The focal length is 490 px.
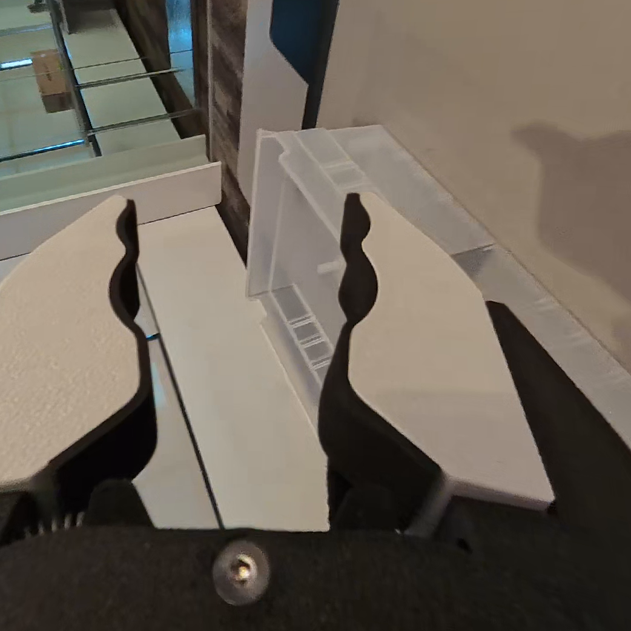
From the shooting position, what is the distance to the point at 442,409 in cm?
7.7

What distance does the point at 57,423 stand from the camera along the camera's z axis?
0.066 meters

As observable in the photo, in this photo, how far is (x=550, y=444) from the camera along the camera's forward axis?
0.076 m

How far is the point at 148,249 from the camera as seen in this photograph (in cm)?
333.2

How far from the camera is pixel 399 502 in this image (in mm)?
75

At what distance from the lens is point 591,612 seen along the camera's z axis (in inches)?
2.41

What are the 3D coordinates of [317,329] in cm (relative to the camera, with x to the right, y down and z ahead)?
(-0.4, 0.7, 48.8)

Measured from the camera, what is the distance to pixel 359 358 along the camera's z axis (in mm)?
83

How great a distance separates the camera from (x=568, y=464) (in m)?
0.074

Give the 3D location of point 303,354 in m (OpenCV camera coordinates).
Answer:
(-0.016, 0.030, 0.472)

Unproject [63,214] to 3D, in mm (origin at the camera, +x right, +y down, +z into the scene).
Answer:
(-1708, -693, 2995)

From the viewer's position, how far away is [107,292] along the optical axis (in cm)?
8.7
